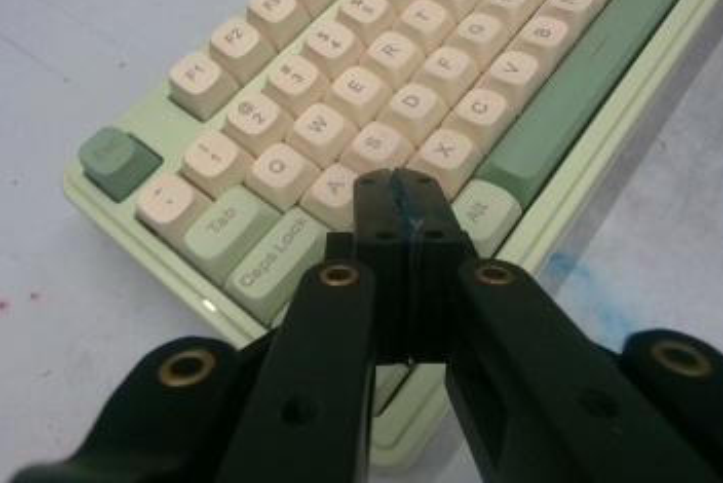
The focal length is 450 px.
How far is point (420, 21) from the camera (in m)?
0.154
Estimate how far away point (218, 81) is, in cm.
14.7
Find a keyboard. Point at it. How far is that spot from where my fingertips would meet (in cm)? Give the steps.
Where the fingertips would meet: at (387, 217), depth ~ 10.8 cm
Keyboard: at (344, 103), depth ~ 14.3 cm
Ahead = object depth - fingertip depth = 14.3 - 10.8 = 3.5 cm
Right of the fingertips ~ -1.2 cm
Down from the fingertips ~ -3.8 cm
Distance = sqrt(ahead**2 + right**2 + down**2) = sqrt(3.5**2 + (-1.2)**2 + (-3.8)**2) = 5.3 cm
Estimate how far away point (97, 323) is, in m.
0.155
